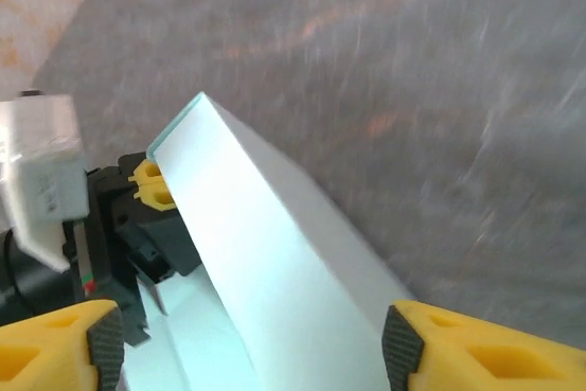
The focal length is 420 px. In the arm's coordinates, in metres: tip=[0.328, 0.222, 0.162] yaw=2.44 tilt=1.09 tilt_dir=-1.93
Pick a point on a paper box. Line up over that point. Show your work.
Paper box: at (268, 264)
Going straight down, the gripper lands at: (319, 338)
Error right in the image ≈ -0.015 m
Error up in the image ≈ 0.024 m
Image right, in the arm's axes = (cos(yaw), sin(yaw)) = (cos(2.44), sin(2.44)) = (-0.764, 0.645)
Image up, in the arm's axes = (-sin(yaw), cos(yaw)) = (-0.645, -0.764)
Move = error right × image right + error up × image up = -0.015 × (-0.764, 0.645) + 0.024 × (-0.645, -0.764) = (-0.004, -0.028) m
Goal = tip + move = (0.328, 0.222) + (-0.004, -0.028) = (0.324, 0.194) m
Distance to move = √((-0.004)² + (-0.028)²) = 0.028 m
Lined up before the move (within 0.02 m)? 0.028 ≥ 0.02, so no
